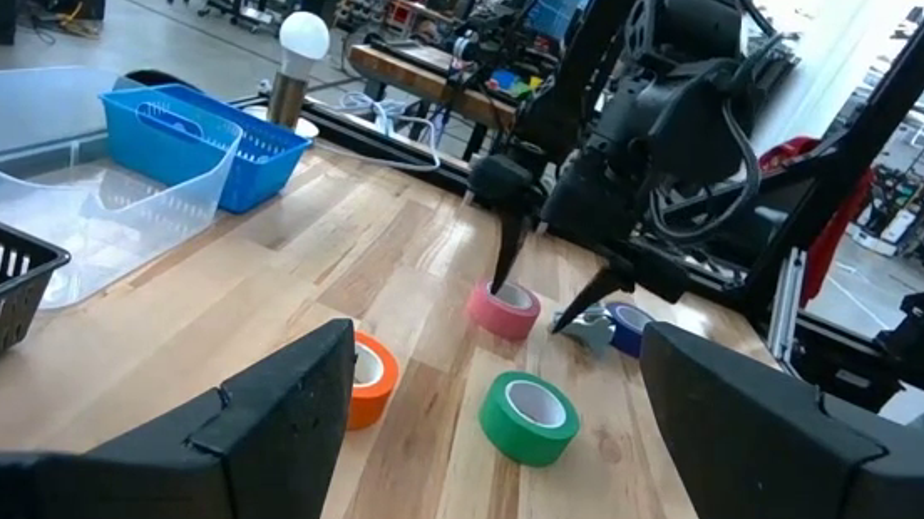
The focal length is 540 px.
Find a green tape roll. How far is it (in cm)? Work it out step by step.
Position in the image: (531, 422)
Edges: (489, 394), (566, 445)
Apparent span = sqrt((566 - 489)**2 + (445 - 394)**2) = 92 px
Physical span ~ 5.7 cm
Depth = focal length * physical span / apparent span = 540 * 5.7 / 92 = 33.5 cm
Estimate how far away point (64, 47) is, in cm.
340.4
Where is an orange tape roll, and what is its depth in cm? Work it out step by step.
Position in the image: (377, 365)
Edges: (370, 424), (378, 342)
Apparent span = sqrt((378 - 370)**2 + (424 - 342)**2) = 82 px
Physical span ~ 5.2 cm
Depth = focal length * physical span / apparent span = 540 * 5.2 / 82 = 34.2 cm
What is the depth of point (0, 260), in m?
0.264
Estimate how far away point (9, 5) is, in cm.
310.6
